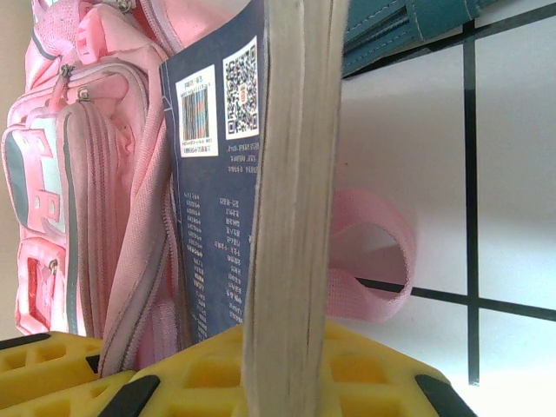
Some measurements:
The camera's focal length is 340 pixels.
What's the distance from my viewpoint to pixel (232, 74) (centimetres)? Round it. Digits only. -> 10
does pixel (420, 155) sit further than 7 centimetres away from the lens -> yes
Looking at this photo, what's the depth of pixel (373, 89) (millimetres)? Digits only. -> 153
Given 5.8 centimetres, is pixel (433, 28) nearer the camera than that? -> no
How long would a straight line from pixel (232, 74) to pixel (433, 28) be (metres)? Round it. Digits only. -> 0.08
